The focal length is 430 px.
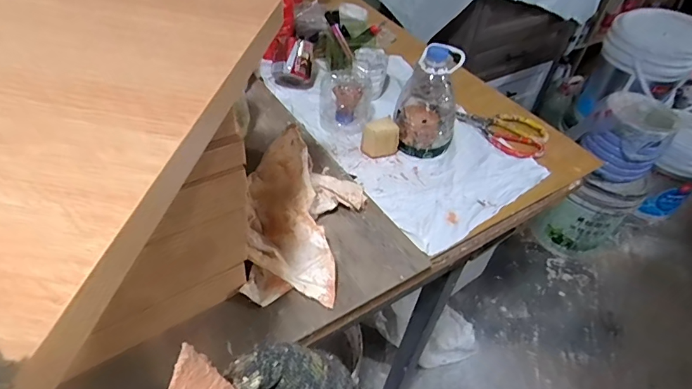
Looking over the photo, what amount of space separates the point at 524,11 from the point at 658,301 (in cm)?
112.2

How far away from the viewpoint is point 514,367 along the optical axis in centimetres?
135.7

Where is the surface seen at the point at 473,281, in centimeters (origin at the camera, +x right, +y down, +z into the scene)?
(45.5, 31.2, 154.2)

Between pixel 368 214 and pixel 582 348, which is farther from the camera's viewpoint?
pixel 582 348

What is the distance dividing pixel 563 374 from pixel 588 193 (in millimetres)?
594

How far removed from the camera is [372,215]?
0.60 meters

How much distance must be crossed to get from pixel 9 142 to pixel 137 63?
96 mm

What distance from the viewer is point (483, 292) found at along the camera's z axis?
4.978ft

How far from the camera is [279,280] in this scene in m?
0.50

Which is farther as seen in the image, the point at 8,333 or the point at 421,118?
the point at 421,118

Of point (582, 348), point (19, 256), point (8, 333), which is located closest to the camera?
point (8, 333)

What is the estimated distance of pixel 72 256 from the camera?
176mm

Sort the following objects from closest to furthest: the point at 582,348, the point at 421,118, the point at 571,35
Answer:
the point at 421,118
the point at 582,348
the point at 571,35

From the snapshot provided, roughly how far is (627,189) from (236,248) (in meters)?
1.42

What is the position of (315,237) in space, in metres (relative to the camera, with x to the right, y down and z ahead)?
(-0.037, 0.052, 0.513)

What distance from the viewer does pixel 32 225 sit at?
18.5cm

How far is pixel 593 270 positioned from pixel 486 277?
0.42 meters

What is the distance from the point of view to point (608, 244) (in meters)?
1.73

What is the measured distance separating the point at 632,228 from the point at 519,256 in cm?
55.5

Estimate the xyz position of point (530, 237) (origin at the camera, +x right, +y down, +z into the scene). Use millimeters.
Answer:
(729, 171, 1699)

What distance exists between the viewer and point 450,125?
71.3cm

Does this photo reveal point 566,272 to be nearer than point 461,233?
No

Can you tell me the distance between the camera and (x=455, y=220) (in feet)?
2.04
